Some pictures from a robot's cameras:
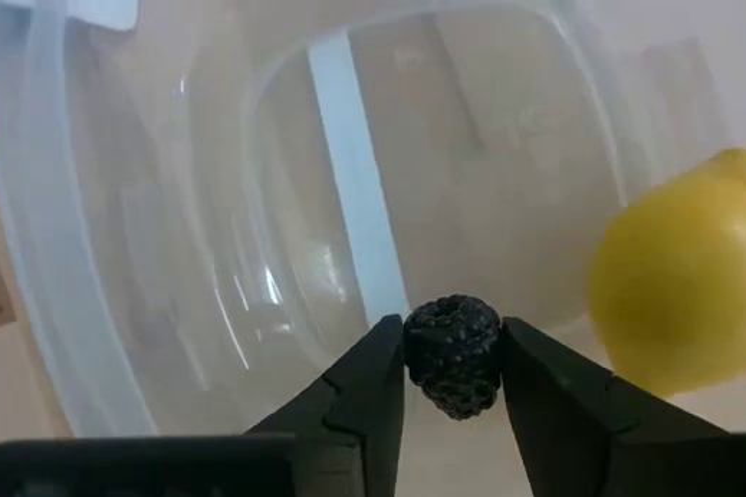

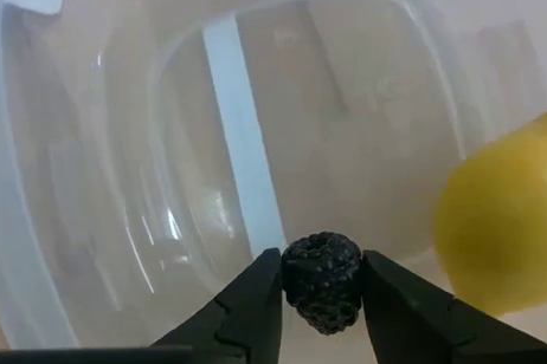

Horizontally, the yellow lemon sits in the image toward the right.
